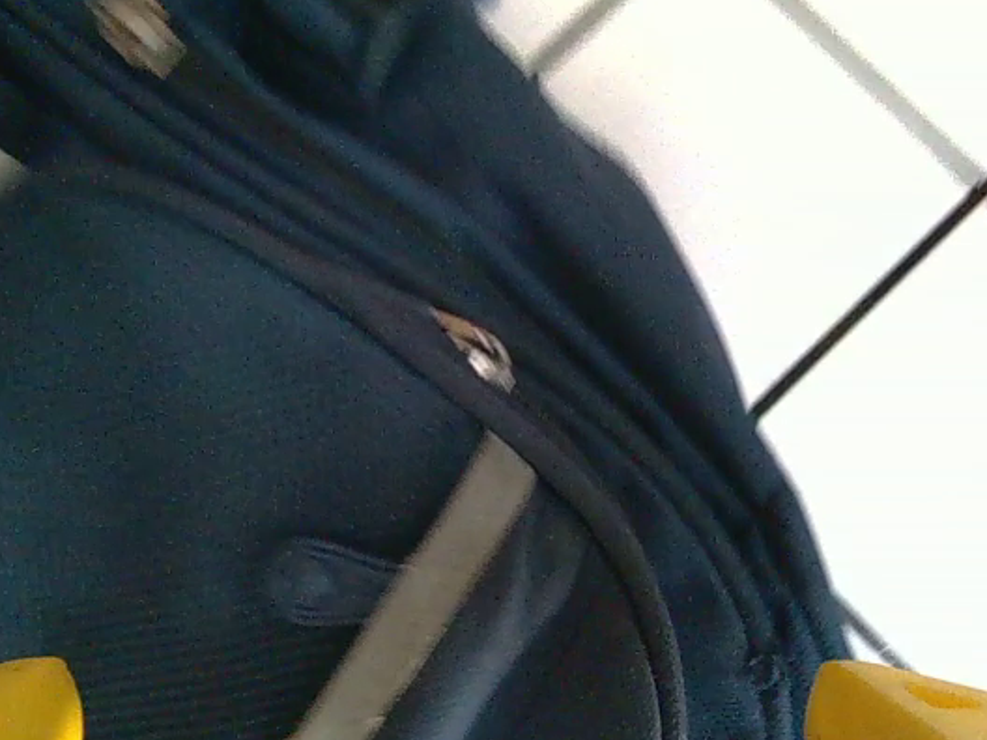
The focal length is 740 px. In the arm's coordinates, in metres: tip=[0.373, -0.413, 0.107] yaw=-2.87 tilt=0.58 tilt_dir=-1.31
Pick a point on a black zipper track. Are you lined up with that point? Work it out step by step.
Black zipper track: at (399, 320)
Where the gripper would land: (439, 660)
Offset right in the picture ≈ -0.006 m
Offset up in the picture ≈ 0.056 m
Picture right, in the arm's axes = (cos(yaw), sin(yaw)) = (cos(-2.87), sin(-2.87)) = (-0.963, -0.268)
Picture up, in the arm's axes = (-sin(yaw), cos(yaw)) = (0.268, -0.963)
Move = offset right · picture right + offset up · picture up = -0.006 · (-0.963, -0.268) + 0.056 · (0.268, -0.963) = (0.021, -0.052) m
Target = tip + move = (0.373, -0.413) + (0.021, -0.052) = (0.394, -0.465) m
Length of the move = √(0.021² + (-0.052)²) = 0.056 m
Lined up (within 0.02 m)? 0.056 ≥ 0.02, so no
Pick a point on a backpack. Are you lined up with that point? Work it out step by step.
Backpack: at (314, 344)
Where the gripper would land: (439, 660)
Offset right in the picture ≈ -0.021 m
Offset up in the picture ≈ 0.052 m
Picture right, in the arm's axes = (cos(yaw), sin(yaw)) = (cos(-2.87), sin(-2.87)) = (-0.963, -0.268)
Picture up, in the arm's axes = (-sin(yaw), cos(yaw)) = (0.268, -0.963)
Move = offset right · picture right + offset up · picture up = -0.021 · (-0.963, -0.268) + 0.052 · (0.268, -0.963) = (0.034, -0.044) m
Target = tip + move = (0.373, -0.413) + (0.034, -0.044) = (0.407, -0.457) m
Length of the move = √(0.034² + (-0.044)²) = 0.056 m
Lined up (within 0.02 m)? 0.056 ≥ 0.02, so no
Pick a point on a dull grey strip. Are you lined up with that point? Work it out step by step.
Dull grey strip: at (565, 42)
Where the gripper would land: (439, 660)
Offset right in the picture ≈ 0.034 m
Offset up in the picture ≈ 0.144 m
Picture right, in the arm's axes = (cos(yaw), sin(yaw)) = (cos(-2.87), sin(-2.87)) = (-0.963, -0.268)
Picture up, in the arm's axes = (-sin(yaw), cos(yaw)) = (0.268, -0.963)
Move = offset right · picture right + offset up · picture up = 0.034 · (-0.963, -0.268) + 0.144 · (0.268, -0.963) = (0.006, -0.148) m
Target = tip + move = (0.373, -0.413) + (0.006, -0.148) = (0.379, -0.561) m
Length of the move = √(0.006² + (-0.148)²) = 0.148 m
Lined up (within 0.02 m)? 0.148 ≥ 0.02, so no
